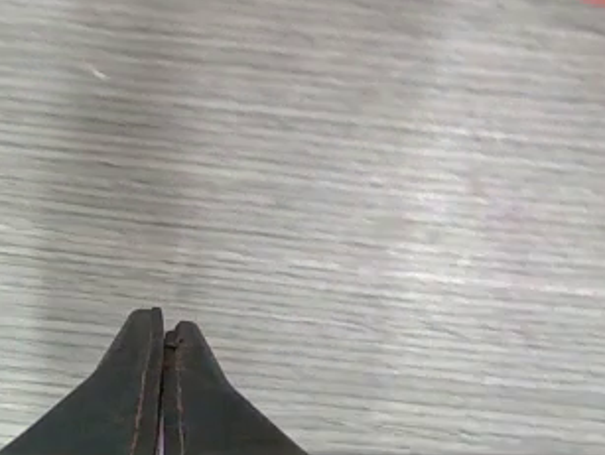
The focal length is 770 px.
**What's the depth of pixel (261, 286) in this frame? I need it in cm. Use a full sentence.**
In camera coordinates, pixel (261, 286) has a depth of 16.5 cm.

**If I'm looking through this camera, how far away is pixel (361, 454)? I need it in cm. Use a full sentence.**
From the lens, pixel (361, 454) is about 18.0 cm away.

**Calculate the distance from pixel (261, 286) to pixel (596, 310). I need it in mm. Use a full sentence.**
The segment joining pixel (261, 286) and pixel (596, 310) has a length of 73 mm.

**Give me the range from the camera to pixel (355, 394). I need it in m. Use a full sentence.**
Relative to the camera, pixel (355, 394) sits at a depth of 0.175 m.

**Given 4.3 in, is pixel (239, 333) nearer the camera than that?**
no

